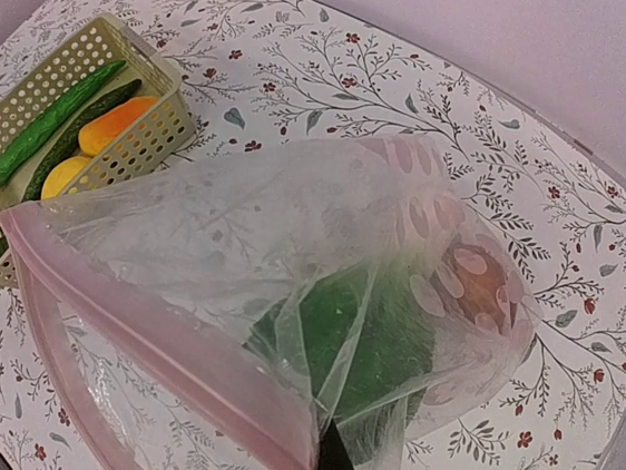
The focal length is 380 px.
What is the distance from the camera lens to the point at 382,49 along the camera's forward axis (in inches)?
16.50

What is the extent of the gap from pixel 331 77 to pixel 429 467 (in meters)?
0.413

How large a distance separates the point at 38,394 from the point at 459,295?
43.4cm

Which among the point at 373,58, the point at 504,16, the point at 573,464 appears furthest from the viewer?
the point at 373,58

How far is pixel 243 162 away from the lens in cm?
36.4

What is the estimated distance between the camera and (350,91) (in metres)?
0.400

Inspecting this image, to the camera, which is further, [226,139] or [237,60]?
[237,60]

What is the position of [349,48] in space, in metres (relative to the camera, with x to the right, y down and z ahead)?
(0.044, -0.226, 0.421)

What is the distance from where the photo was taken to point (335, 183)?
13.30 inches

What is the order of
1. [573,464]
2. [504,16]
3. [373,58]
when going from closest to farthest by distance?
[573,464] < [504,16] < [373,58]

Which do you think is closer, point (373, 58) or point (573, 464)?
point (573, 464)

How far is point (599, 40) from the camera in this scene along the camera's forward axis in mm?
265

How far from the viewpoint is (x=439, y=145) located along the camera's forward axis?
376 millimetres

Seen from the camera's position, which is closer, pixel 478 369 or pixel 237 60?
pixel 478 369

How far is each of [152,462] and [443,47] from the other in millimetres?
559

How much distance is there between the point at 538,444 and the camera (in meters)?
0.280

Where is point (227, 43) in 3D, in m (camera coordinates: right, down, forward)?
(-0.108, -0.243, 0.434)

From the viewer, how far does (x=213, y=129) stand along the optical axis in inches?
15.49

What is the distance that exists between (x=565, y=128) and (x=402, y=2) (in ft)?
0.820

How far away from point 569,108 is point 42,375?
2.180 feet

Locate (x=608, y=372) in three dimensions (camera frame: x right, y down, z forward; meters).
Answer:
(0.308, 0.143, 0.294)

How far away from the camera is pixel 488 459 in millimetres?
281

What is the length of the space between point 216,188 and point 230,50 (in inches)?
8.30
